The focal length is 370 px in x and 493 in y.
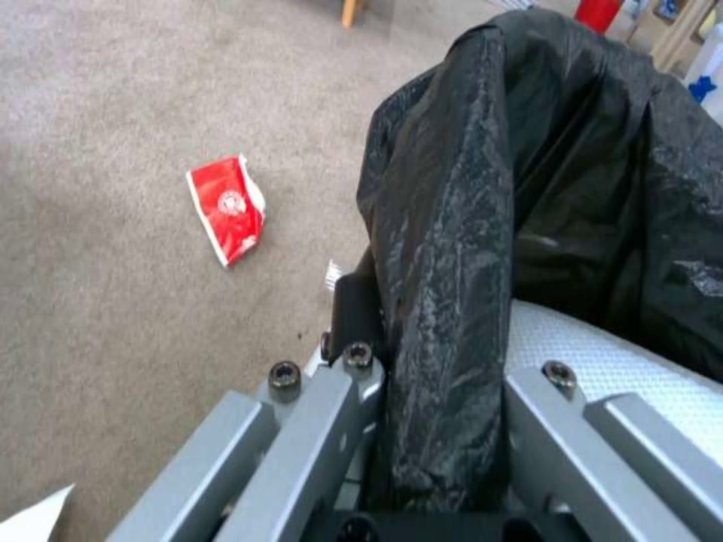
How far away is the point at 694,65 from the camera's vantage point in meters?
1.556

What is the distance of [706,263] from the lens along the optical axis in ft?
0.579

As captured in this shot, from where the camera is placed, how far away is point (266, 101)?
0.823m

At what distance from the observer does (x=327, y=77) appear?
0.958m

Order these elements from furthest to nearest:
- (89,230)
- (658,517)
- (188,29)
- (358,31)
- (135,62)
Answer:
(358,31) > (188,29) > (135,62) > (89,230) > (658,517)

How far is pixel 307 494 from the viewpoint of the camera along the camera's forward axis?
68 mm

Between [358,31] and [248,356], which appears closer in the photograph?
[248,356]

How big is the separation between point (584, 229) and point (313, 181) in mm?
587

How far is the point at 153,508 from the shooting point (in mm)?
62

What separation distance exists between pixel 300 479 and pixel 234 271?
52.7 centimetres

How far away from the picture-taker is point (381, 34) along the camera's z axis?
1212 mm

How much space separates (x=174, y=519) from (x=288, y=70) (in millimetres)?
965

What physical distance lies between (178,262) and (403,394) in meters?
0.535

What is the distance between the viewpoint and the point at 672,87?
16.2cm

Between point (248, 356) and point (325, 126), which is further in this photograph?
point (325, 126)

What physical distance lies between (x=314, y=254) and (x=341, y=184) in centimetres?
16.5

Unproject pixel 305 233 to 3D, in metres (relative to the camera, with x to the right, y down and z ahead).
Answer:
(-0.099, -0.049, 0.643)

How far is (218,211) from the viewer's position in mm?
583

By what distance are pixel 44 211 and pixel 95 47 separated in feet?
1.230

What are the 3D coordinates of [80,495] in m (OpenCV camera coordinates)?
(-0.286, 0.171, 0.368)

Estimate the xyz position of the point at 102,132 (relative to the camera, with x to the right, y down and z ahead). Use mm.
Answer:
(-452, -181, 633)

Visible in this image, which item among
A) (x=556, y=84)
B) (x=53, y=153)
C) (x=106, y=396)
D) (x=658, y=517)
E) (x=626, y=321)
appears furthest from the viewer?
(x=53, y=153)

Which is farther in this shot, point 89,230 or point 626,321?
point 89,230
